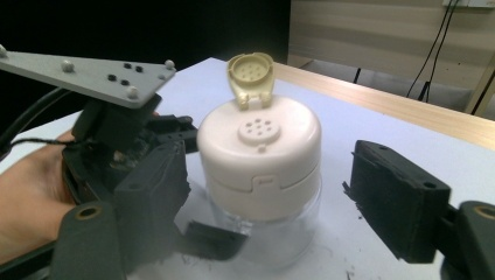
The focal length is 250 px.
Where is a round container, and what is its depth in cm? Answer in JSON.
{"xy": [260, 144], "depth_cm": 13.7}
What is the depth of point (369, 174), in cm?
8.7
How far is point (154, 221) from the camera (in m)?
0.069
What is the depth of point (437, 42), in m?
1.121
